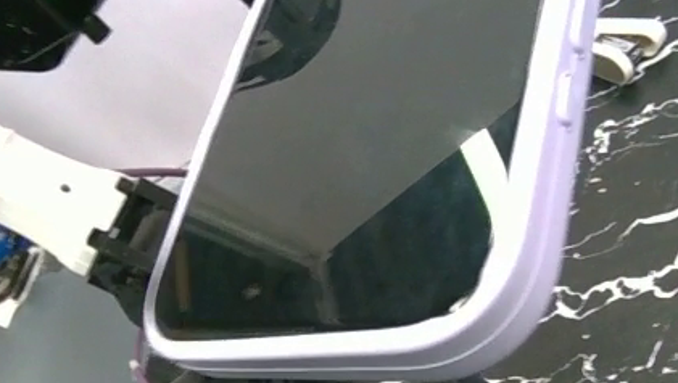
which one closer to camera, the surface at (78, 380) or the surface at (82, 29)?
=> The nearer one is the surface at (82, 29).
From the camera's viewpoint, is the surface at (480, 34) closer in than the surface at (640, 374)? Yes or no?
=> Yes
the depth at the surface at (463, 359)?
=> That's 7.9 cm.
Which of the surface at (498, 147) and the surface at (277, 41) is the camera farther from?
=> My answer is the surface at (277, 41).
Not the pixel distance, the real one: how far is the surface at (480, 34) from the surface at (498, 147)?
=> roughly 2.1 cm
